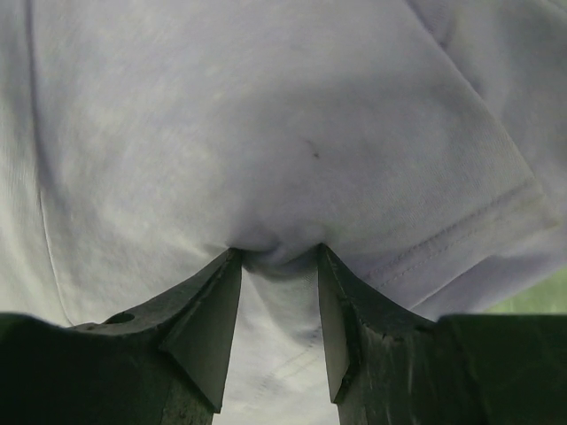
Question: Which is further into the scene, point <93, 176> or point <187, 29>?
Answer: point <93, 176>

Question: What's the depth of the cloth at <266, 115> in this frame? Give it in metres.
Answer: 0.121

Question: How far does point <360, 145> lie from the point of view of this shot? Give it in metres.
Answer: 0.126

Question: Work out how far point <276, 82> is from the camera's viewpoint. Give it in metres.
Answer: 0.116

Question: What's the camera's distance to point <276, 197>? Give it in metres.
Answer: 0.131

